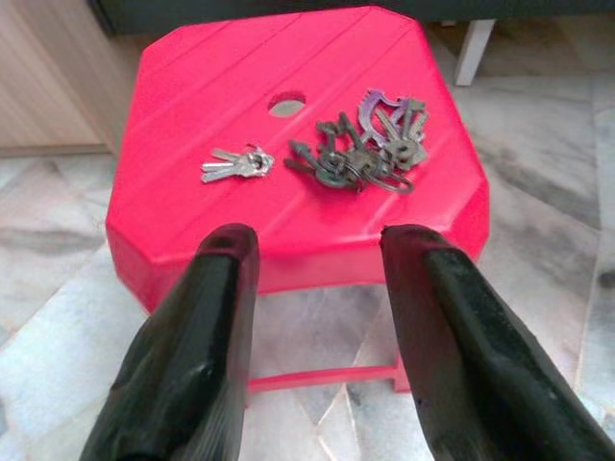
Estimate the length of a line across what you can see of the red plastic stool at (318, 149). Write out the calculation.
Real size: about 25.3 cm
Edges: (116, 174), (465, 132)
Apparent size = sqrt((465 - 116)^2 + (174 - 132)^2) = 352 px
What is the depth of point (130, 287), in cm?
27.4
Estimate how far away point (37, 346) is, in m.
0.68
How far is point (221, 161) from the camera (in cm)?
27.5
